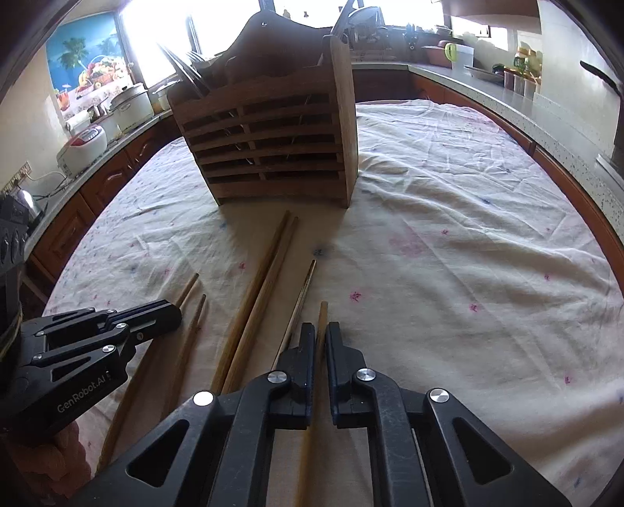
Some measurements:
How far into the scene is pixel x=406, y=108, counting from the camera in centimetres? No need to be exact. Format: JSON
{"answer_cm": 34}

Could you estimate how far pixel x=279, y=103 is from the camera in centimetres? No need to be exact. Format: JSON
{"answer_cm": 13}

the depth at pixel x=135, y=363 in centimetres? No need to be exact. Format: JSON
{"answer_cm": 12}

distance from pixel x=135, y=363 to pixel x=406, y=108 in centimetres? No need to be exact. Format: JSON
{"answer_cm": 50}

quick q: pixel x=137, y=237 under 50 cm from the cam? Format: JSON
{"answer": true}

